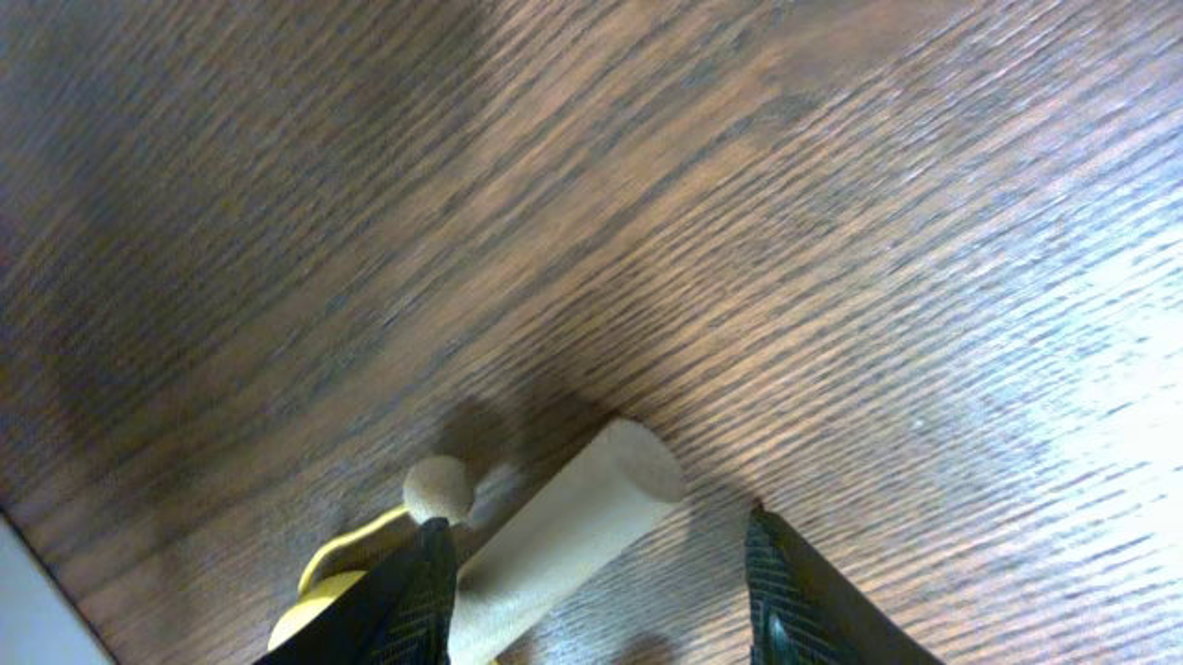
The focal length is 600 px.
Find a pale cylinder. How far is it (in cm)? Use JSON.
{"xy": [601, 505], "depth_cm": 8.3}
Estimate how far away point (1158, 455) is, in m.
0.082
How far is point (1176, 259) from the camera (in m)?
0.077
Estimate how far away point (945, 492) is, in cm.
9.0
